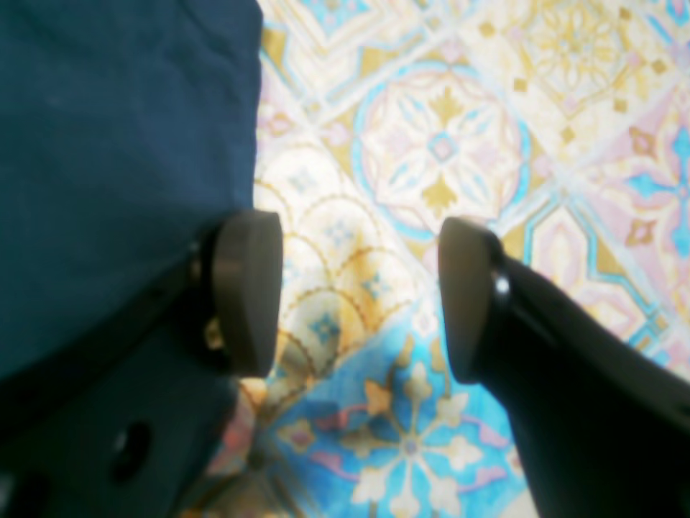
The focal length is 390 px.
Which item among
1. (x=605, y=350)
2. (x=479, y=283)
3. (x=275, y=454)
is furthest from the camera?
(x=275, y=454)

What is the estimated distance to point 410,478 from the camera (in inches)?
6.21

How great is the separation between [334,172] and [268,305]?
0.086 m

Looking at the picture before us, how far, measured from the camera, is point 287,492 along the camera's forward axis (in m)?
0.152

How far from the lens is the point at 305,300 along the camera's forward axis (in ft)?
0.533

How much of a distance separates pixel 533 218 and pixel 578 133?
0.163 feet

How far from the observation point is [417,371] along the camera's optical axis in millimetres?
163

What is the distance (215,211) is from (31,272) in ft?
0.237

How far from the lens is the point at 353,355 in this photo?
0.161m

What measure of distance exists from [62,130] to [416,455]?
7.62 inches

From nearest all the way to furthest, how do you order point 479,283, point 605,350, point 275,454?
1. point 605,350
2. point 479,283
3. point 275,454

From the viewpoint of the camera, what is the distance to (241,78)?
0.557 ft

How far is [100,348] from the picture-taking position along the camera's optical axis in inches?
2.59

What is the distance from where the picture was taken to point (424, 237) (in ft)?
0.560

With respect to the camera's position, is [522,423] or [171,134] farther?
[171,134]

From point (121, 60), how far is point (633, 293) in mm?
246

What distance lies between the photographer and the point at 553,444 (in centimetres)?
6.8

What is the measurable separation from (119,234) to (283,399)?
0.298 ft

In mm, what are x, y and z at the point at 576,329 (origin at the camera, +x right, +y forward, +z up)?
(40, 67, -12)

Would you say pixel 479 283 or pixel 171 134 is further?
pixel 171 134

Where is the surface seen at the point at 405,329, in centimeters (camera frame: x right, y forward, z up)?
(2.6, 16.5, -3.0)

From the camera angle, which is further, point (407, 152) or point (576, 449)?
point (407, 152)

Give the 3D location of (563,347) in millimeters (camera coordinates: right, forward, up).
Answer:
(37, 65, -15)
